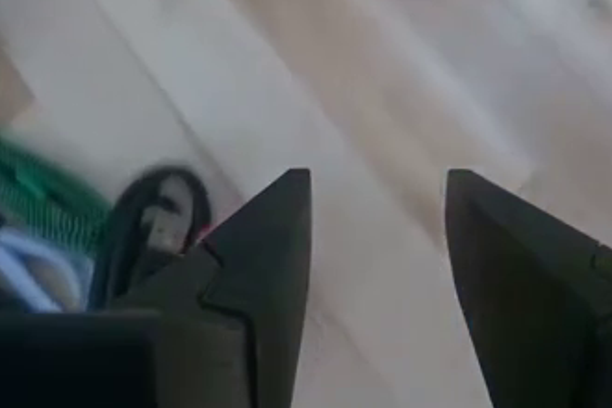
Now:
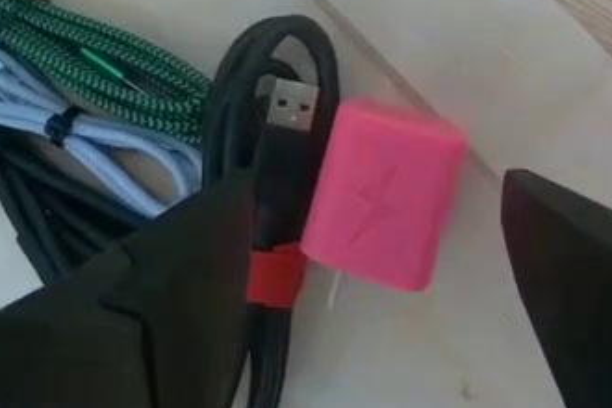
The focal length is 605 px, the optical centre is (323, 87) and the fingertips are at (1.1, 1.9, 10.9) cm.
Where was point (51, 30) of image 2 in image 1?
out of view
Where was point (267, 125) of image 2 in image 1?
[146, 247]
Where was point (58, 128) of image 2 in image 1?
out of view
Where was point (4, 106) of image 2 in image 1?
out of view
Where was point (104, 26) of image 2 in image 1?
[36, 157]
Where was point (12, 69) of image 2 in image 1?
out of view
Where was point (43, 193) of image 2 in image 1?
out of view
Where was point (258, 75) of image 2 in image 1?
[146, 205]
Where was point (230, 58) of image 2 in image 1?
[127, 191]
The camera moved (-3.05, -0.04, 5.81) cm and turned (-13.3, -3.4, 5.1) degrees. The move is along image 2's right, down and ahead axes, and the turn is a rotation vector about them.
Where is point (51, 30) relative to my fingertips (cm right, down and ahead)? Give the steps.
Match in image 1: out of view, so can't triangulate
Estimated depth: about 18.4 cm
Right of the camera = (x - centre x) * depth / focal length = (51 - 323) * 18.4 / 605 = -8.3 cm
Down from the camera = (y - centre y) * depth / focal length = (30 - 87) * 18.4 / 605 = -1.7 cm
Offset = (right, down, depth) - fingertips = (-8.3, -1.7, 18.4) - (1.1, 1.9, 10.9) = (-9.4, -3.6, 7.5) cm
Would the fingertips close on that exact spot? no
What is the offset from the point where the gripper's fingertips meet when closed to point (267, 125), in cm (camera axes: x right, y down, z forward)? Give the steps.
Match in image 1: (146, 247)
Lens distortion: small
Corrected for the turn = (146, 247) rotated by (13.3, 3.4, -5.1) degrees = (198, 115)
Parallax in x = 198 - 267 = -69 px
Pixels from centre = 198 - 323 = -125 px
Depth = (focal length * move right - pixels from centre * move ahead) / parallax = (605 * (-3.05) - (-125) * 5.81) / (-69) = (-1845.25 - (-726.25)) / (-69) = -1119 / (-69) = 16.2 cm
Right of the camera = (x - centre x) * depth / focal length = (267 - 323) * 16.2 / 605 = -1.5 cm
Down from the camera = (y - centre y) * depth / focal length = (125 - 87) * 16.2 / 605 = 1.0 cm
Offset = (right, down, depth) - fingertips = (-1.5, 1.0, 16.2) - (1.1, 1.9, 10.9) = (-2.6, -0.9, 5.3) cm
Would the fingertips close on that exact spot? no
